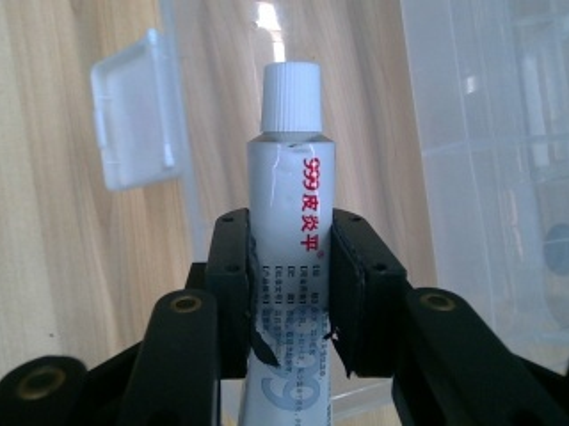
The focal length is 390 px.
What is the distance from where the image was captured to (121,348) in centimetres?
24.7

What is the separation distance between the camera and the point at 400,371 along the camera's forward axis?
73 mm

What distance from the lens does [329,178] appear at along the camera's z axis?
0.092 meters

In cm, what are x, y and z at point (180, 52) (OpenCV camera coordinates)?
(-7.3, -11.3, 26.5)

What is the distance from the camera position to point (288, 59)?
29.1 centimetres

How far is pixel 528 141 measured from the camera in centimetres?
36.1

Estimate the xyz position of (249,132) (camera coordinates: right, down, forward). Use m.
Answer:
(-0.026, -0.059, 0.280)

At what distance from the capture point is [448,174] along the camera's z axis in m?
0.334

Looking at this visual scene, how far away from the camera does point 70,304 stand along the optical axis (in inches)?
9.33

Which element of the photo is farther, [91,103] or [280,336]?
[91,103]

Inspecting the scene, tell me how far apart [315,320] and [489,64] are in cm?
34.7

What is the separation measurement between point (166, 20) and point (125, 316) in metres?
0.205

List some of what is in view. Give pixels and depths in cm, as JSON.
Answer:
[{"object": "small white tube", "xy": [292, 220], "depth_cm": 9.0}]

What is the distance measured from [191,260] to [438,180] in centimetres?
21.2

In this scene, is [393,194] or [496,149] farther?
[496,149]

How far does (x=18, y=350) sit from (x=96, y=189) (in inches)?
4.38

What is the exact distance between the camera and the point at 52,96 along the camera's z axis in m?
0.237

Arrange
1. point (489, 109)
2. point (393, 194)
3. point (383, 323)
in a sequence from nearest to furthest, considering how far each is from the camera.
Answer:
point (383, 323) < point (393, 194) < point (489, 109)
